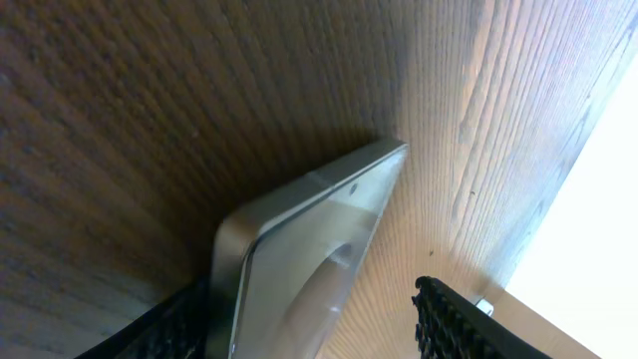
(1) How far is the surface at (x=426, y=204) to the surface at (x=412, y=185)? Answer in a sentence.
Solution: The distance separating the surface at (x=426, y=204) and the surface at (x=412, y=185) is roughly 0.032 m.
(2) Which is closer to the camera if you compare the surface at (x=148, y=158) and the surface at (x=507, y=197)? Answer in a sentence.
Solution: The surface at (x=148, y=158) and the surface at (x=507, y=197) differ in depth, and the closer of them is the surface at (x=148, y=158).
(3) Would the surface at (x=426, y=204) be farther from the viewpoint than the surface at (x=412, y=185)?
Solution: yes
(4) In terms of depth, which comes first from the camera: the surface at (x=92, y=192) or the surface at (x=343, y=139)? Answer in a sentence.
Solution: Between the surface at (x=92, y=192) and the surface at (x=343, y=139), the one more in the foreground is the surface at (x=92, y=192).
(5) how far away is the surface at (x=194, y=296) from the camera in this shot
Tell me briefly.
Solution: The surface at (x=194, y=296) is at a depth of 0.083 m.
